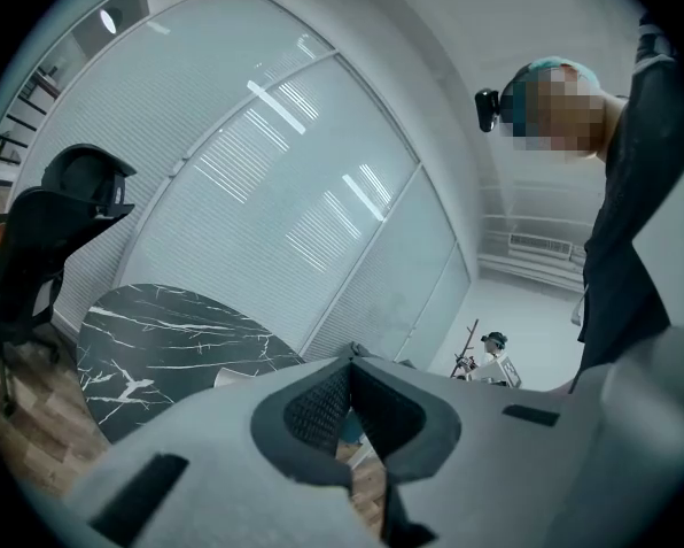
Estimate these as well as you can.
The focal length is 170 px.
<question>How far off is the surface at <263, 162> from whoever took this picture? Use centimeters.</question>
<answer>Around 72.2 cm.</answer>
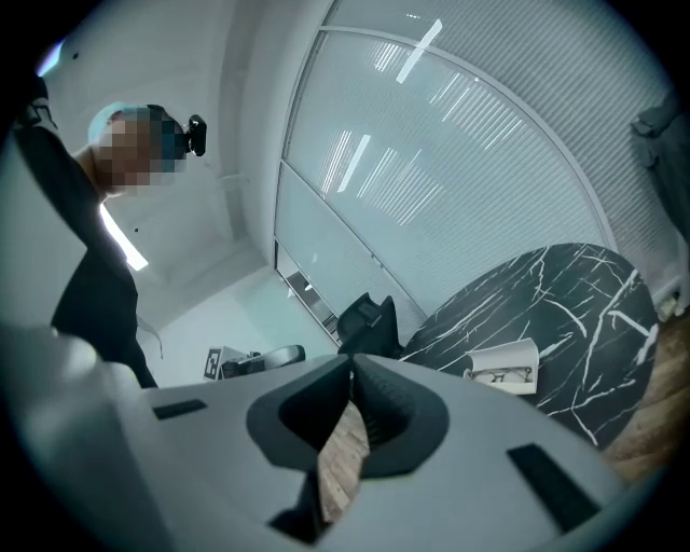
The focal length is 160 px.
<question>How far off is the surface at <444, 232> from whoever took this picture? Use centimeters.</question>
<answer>Around 70.5 cm.</answer>
